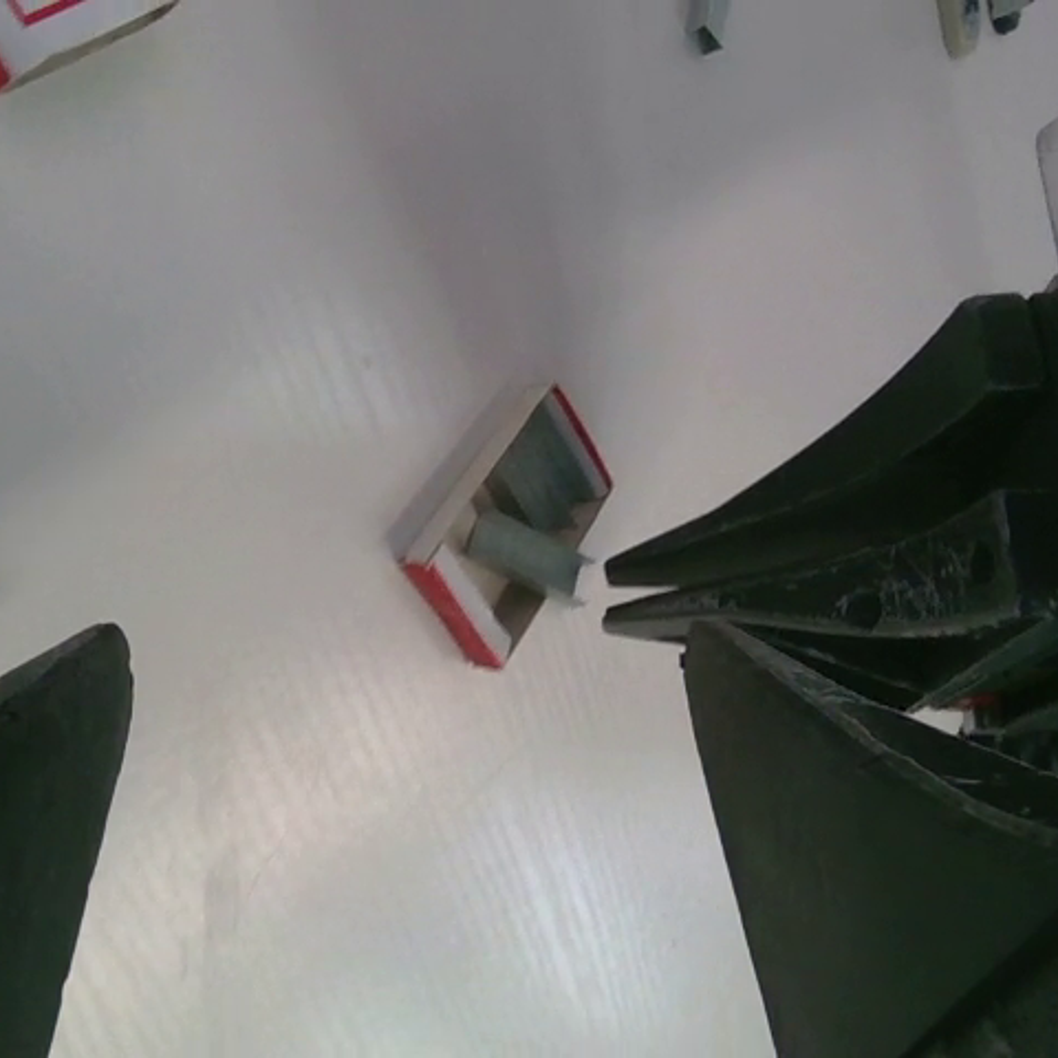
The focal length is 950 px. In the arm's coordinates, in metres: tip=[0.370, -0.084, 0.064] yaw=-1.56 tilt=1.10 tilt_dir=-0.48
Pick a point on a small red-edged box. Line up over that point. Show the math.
Small red-edged box: at (486, 607)
Going straight down, the gripper lands at: (215, 627)
Gap right in the image ≈ 0.072 m
Gap up in the image ≈ 0.002 m
Image right, in the arm's axes = (cos(yaw), sin(yaw)) = (cos(-1.56), sin(-1.56)) = (0.011, -1.000)
Image up, in the arm's axes = (-sin(yaw), cos(yaw)) = (1.000, 0.011)
Move = gap right × image right + gap up × image up = 0.072 × (0.011, -1.000) + 0.002 × (1.000, 0.011) = (0.003, -0.072) m
Target = tip + move = (0.370, -0.084) + (0.003, -0.072) = (0.373, -0.156) m
Length of the move = √(0.003² + (-0.072)²) = 0.072 m
Already lined up (within 0.02 m)? 0.072 ≥ 0.02, so no
